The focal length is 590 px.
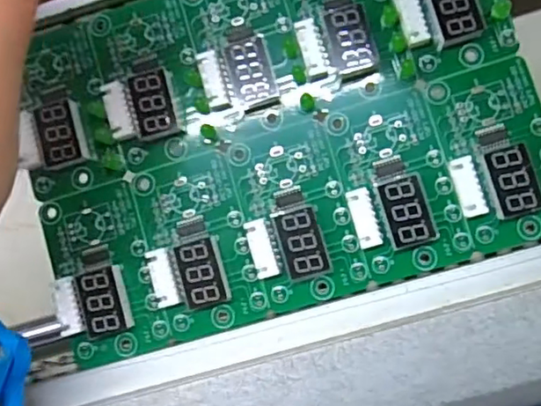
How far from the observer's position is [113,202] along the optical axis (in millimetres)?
217

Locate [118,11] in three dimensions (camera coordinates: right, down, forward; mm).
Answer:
(-57, -72, 220)

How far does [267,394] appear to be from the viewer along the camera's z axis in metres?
0.20

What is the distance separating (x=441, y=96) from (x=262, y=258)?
3.33 inches

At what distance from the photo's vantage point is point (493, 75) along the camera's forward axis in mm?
204

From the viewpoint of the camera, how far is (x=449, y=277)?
0.650ft

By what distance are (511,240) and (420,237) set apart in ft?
0.11

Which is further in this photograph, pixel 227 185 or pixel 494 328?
pixel 227 185

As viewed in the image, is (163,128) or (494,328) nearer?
(494,328)

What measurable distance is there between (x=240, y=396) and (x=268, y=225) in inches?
2.25

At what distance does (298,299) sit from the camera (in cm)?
20.8

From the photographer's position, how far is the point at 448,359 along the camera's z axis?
190mm

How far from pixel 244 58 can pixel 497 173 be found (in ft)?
0.31

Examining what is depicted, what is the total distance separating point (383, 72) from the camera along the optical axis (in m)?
0.21

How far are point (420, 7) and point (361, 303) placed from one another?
0.10m

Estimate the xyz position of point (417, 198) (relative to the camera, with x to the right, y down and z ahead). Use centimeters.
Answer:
(5.0, -0.2, 19.8)

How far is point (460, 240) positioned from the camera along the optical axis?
203 millimetres

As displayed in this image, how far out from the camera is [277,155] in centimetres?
21.2

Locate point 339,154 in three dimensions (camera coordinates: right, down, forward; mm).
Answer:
(25, -17, 209)

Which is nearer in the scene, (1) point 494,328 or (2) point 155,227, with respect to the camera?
(1) point 494,328

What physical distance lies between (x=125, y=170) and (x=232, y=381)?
8.5 cm
